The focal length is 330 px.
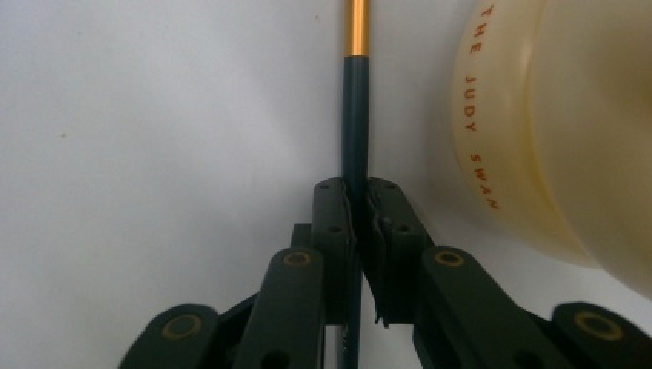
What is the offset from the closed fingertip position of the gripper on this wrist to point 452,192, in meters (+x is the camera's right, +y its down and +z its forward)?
(0.034, -0.006, 0.000)

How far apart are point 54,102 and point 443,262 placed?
0.109 m

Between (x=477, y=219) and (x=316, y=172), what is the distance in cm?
5.9

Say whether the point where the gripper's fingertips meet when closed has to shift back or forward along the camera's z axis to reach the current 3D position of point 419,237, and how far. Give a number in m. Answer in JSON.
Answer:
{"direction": "back", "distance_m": 0.039}

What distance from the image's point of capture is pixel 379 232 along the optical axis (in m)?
0.077

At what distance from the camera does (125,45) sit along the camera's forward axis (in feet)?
0.299

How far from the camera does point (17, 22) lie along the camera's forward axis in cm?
8.7

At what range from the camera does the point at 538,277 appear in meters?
0.123

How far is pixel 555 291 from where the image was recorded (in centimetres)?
12.5

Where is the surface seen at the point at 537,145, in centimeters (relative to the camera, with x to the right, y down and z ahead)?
(4.4, -0.8, 6.9)

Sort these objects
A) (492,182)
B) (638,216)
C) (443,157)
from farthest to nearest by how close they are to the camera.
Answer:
1. (443,157)
2. (492,182)
3. (638,216)

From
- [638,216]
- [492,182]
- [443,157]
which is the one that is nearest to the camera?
[638,216]

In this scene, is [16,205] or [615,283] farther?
[615,283]

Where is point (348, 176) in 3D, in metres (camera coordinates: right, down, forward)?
(0.007, -0.003, 0.092)

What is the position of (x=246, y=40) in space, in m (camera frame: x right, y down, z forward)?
(-0.022, -0.041, 0.095)

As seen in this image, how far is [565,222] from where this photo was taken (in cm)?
7.4

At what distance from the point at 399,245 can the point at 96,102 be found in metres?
0.090

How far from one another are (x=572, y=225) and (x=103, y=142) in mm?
120

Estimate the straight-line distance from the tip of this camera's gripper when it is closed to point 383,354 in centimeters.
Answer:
5.4

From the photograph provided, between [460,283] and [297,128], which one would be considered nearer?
[460,283]

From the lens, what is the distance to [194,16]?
9.2 centimetres

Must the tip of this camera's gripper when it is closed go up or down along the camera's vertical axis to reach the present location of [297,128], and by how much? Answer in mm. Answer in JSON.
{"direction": "up", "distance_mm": 26}

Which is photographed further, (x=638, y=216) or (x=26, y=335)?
(x=26, y=335)

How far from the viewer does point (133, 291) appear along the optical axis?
0.103 m

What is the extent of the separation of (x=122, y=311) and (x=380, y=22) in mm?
119

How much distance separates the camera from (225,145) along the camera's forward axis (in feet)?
0.326

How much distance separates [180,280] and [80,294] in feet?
0.097
